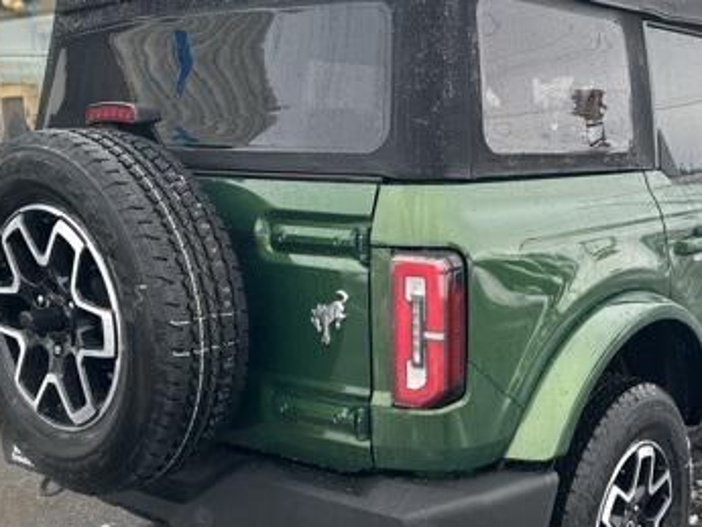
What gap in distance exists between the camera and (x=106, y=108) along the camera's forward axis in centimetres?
270

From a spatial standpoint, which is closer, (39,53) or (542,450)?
(542,450)

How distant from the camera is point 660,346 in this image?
2922mm

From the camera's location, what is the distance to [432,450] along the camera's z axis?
7.07 feet

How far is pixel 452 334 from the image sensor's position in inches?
83.2

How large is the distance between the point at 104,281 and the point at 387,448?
776mm

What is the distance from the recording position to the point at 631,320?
2.45 m

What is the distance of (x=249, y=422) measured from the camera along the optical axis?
2.45m

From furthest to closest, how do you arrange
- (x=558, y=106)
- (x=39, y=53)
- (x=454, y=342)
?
(x=39, y=53) > (x=558, y=106) > (x=454, y=342)

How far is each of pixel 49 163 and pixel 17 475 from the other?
260 centimetres

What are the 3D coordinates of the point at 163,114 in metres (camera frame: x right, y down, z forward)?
(-0.54, -0.43, 2.81)

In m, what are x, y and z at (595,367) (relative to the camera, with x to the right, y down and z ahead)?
(0.63, 0.27, 2.32)

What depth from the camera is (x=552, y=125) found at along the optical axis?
255 centimetres

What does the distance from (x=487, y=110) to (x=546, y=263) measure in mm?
410

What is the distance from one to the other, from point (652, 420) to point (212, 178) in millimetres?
1404

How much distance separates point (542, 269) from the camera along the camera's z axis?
2286 millimetres

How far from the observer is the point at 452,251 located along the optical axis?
2.11 metres

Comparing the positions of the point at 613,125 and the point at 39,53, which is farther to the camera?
the point at 39,53

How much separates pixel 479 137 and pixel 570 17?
63cm

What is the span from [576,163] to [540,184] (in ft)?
0.79

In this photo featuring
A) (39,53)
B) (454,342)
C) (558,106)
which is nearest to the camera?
(454,342)

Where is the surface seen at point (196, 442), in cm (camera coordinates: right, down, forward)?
(-37, 44, 228)
